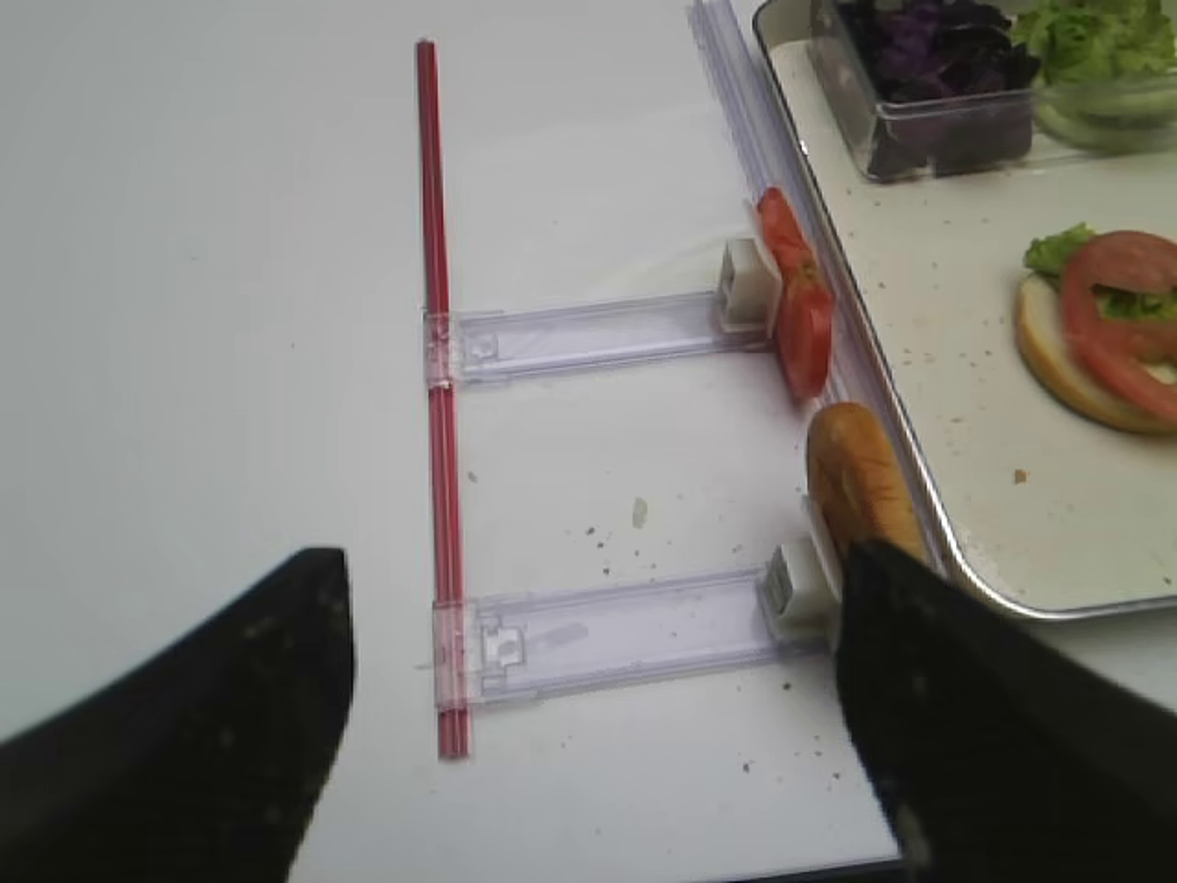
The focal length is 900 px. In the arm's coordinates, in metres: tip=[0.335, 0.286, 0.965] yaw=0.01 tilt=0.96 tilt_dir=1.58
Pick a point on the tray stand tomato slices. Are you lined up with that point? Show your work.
Tray stand tomato slices: at (797, 302)
Going straight down, the gripper lands at: (588, 837)
Error right in the image: about 0.084 m
Error up in the image: about 0.185 m
Image right, in the arm's axes = (cos(yaw), sin(yaw)) = (cos(0.01), sin(0.01)) = (1.000, 0.010)
Image up, in the arm's axes = (-sin(yaw), cos(yaw)) = (-0.010, 1.000)
Move = error right * image right + error up * image up = 0.084 * (1.000, 0.010) + 0.185 * (-0.010, 1.000) = (0.082, 0.186) m
New position = tip + move = (0.335, 0.286) + (0.082, 0.186) = (0.417, 0.472) m
Distance to move = sqrt(0.082^2 + 0.186^2) = 0.203 m
Lined up (within 0.02 m)? 0.203 >= 0.02, so no
